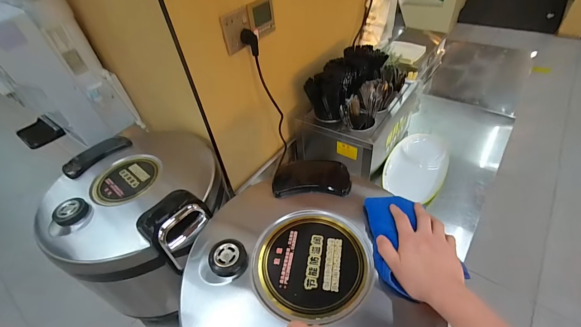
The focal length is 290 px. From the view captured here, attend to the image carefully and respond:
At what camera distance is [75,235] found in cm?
78.6

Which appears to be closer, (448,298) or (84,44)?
(448,298)

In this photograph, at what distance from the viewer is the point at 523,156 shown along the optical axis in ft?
6.712

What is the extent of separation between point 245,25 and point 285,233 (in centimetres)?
51.7

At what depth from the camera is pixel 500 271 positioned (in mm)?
1533

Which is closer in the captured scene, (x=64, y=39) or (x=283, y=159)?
(x=64, y=39)

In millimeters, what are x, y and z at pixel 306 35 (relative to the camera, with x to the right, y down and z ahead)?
(50, -412, 941)

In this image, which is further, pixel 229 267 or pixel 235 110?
pixel 235 110

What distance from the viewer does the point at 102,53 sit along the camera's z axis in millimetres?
863

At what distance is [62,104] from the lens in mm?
831

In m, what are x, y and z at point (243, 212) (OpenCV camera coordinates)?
(-0.100, 0.103, 0.616)

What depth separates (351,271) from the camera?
46.8 centimetres

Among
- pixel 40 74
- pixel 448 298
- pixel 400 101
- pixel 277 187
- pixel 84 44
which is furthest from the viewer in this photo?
pixel 400 101

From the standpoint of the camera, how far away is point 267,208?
64.0cm

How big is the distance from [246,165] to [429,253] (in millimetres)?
627

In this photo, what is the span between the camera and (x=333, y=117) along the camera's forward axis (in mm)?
945

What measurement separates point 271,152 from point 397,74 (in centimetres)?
53.5

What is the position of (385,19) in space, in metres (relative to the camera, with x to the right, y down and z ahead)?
(0.398, -0.605, 1.227)

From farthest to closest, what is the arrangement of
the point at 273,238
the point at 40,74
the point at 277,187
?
1. the point at 40,74
2. the point at 277,187
3. the point at 273,238

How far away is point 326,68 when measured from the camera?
982 mm

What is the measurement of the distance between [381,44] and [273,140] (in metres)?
0.902

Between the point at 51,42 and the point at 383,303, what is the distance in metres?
1.080

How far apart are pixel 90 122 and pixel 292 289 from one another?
829 mm
